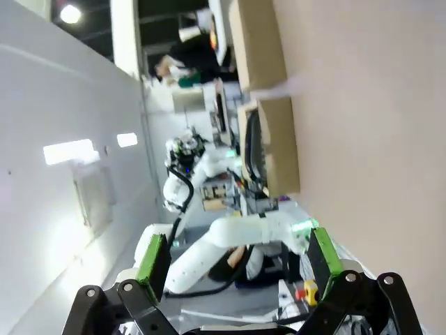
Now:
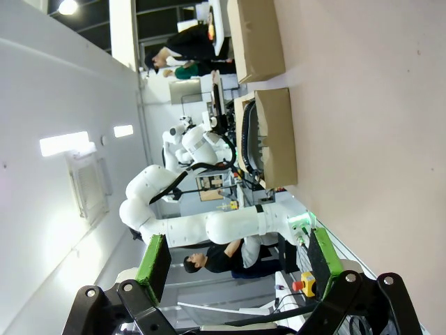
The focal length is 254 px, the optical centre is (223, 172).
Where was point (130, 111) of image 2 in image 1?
[134, 120]
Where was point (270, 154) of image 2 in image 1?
[273, 162]
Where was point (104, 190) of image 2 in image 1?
[108, 199]
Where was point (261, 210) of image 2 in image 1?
[264, 216]
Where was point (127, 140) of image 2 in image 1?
[131, 150]
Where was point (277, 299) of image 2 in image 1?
[280, 308]
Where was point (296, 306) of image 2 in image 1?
[298, 313]
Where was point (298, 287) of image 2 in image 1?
[301, 295]
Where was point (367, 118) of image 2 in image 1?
[368, 125]
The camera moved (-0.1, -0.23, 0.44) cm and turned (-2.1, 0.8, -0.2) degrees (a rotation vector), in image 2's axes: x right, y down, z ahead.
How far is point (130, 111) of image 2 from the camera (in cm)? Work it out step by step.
In image 1: (134, 120)
Lens distortion: too large to triangulate
Depth ≈ 487.6 cm
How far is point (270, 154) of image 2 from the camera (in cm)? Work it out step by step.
In image 1: (273, 162)
Lens distortion: small
Without the rotation = (273, 162) rotated by (2.1, -0.8, 0.2) degrees = (269, 153)
Shift in x = 269 - 270 = -1 px, too small to triangulate
Depth ≈ 59.6 cm
